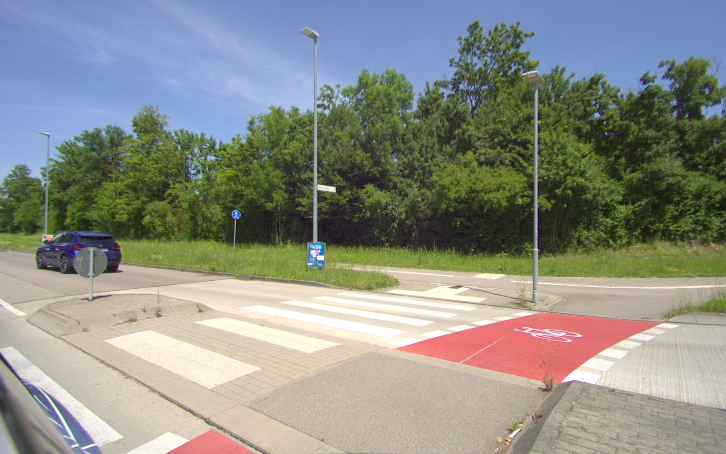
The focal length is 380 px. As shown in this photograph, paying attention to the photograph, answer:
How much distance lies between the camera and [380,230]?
2301 centimetres

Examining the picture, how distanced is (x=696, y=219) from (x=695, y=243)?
3.64 feet

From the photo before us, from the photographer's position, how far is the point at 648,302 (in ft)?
28.1

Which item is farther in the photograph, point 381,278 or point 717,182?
point 717,182

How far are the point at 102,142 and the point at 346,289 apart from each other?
6068 cm

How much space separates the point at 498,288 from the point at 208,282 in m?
9.43

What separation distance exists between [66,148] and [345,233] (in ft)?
211

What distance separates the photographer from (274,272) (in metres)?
13.7

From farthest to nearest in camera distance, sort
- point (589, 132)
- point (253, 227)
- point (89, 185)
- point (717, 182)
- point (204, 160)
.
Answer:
point (89, 185) → point (204, 160) → point (253, 227) → point (589, 132) → point (717, 182)

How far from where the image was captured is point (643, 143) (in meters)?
18.8

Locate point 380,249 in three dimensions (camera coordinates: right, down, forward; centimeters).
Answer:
(124, 124, 1984)

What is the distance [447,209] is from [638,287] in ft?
33.2

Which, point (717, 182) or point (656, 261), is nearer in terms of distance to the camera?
point (656, 261)

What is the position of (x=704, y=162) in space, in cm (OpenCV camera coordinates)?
(1717, -302, 1866)

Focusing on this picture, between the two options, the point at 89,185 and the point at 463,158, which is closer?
the point at 463,158

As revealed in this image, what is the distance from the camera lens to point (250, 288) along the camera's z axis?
11308 mm

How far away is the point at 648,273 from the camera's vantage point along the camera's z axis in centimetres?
1364

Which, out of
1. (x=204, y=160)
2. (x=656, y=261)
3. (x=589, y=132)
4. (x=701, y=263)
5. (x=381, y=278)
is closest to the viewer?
(x=381, y=278)

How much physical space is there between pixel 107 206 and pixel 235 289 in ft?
157

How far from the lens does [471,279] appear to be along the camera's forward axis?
12638mm

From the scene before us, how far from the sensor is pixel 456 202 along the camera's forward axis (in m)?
19.5

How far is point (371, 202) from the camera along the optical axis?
2225 centimetres

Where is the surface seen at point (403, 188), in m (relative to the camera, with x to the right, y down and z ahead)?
(2.79, -2.19, 22.74)
